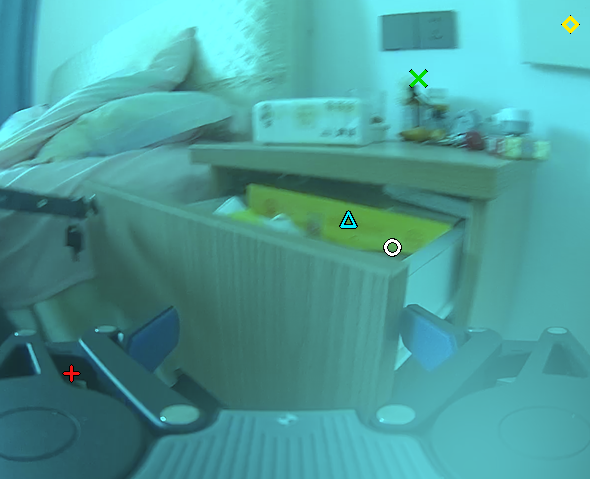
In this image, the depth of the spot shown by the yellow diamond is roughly 45.3 centimetres.
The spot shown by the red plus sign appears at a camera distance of 7.7 centimetres.
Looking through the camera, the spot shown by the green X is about 70.4 centimetres away.
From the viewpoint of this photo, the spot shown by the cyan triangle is 41.4 centimetres away.
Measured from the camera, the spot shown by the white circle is 38.7 centimetres away.
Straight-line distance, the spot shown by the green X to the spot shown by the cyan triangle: 47.7 centimetres.
